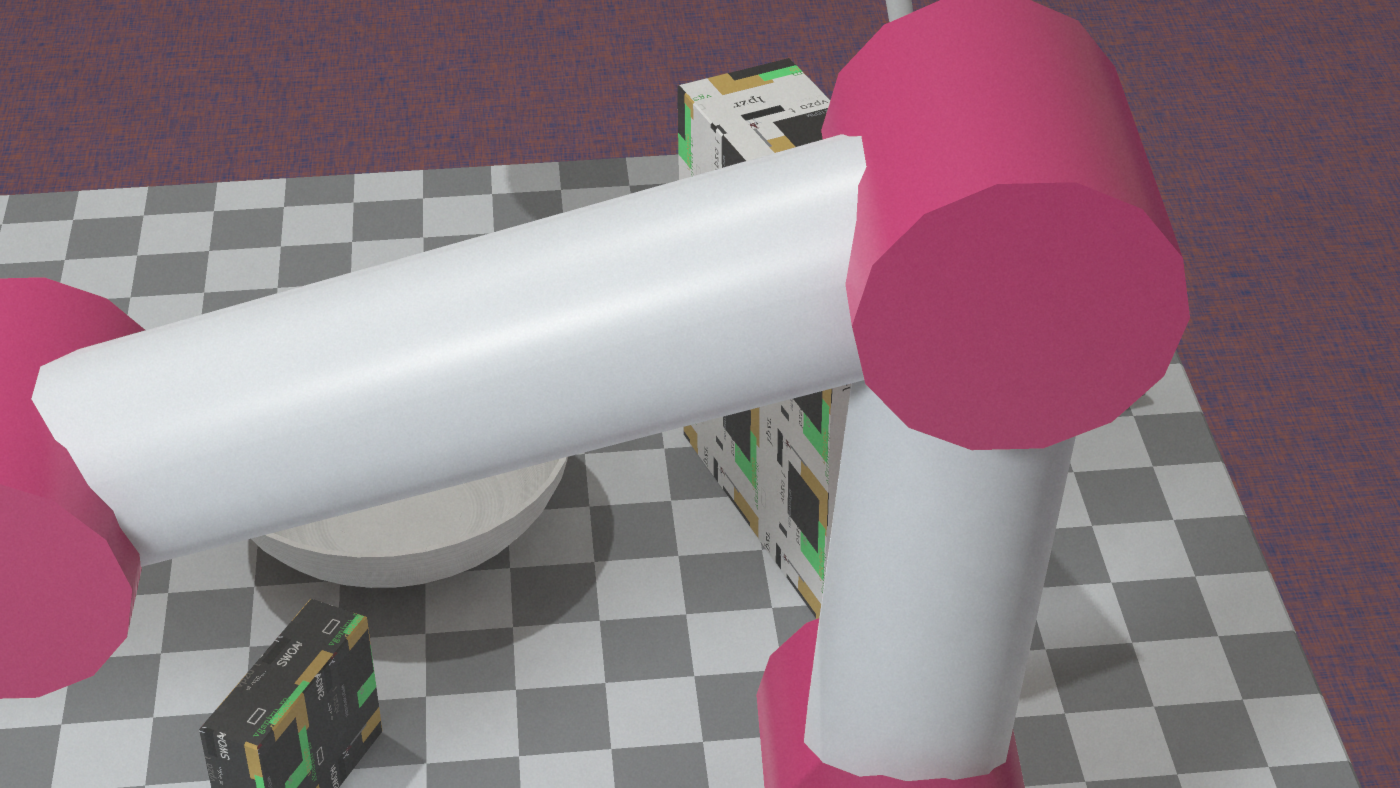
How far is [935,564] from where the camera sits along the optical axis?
734 millimetres

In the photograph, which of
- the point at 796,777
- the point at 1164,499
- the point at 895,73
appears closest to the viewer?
the point at 895,73

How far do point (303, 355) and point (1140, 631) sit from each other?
509mm

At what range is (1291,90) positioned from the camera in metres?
2.97

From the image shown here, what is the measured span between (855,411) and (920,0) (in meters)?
2.51

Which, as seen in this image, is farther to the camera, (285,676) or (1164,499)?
(1164,499)

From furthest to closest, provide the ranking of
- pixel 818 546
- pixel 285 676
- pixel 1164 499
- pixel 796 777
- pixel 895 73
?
pixel 1164 499 > pixel 818 546 > pixel 285 676 > pixel 796 777 > pixel 895 73

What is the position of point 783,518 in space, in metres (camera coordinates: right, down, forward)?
(0.039, 0.058, 1.089)

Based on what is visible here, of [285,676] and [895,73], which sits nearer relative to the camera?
[895,73]

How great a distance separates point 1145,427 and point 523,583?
33.4cm

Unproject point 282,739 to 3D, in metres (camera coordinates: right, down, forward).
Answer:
(-0.170, 0.141, 0.946)

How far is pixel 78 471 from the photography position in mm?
719

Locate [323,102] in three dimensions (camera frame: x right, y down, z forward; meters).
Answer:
(-0.483, -0.374, 2.971)

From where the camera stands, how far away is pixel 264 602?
3.604 ft

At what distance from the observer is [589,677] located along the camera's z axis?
1058 millimetres

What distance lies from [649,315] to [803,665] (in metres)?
0.22

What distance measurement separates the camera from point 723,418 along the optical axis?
112.8 cm

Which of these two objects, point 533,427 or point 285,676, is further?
point 285,676

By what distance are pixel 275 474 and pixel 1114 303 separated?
259 millimetres

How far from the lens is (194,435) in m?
0.71

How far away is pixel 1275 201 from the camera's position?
9.100ft

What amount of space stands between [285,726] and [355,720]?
0.06 metres

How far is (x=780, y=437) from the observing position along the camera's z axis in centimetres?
106.3
